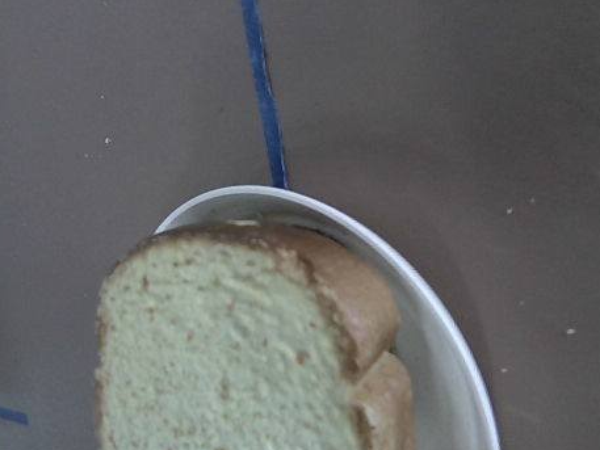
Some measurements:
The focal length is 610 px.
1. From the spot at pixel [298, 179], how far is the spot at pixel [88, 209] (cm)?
It comes to 16.9 centimeters.
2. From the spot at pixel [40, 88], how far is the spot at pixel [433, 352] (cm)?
It comes to 29.4 centimeters.
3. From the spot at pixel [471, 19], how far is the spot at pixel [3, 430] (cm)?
It comes to 51.2 centimeters.
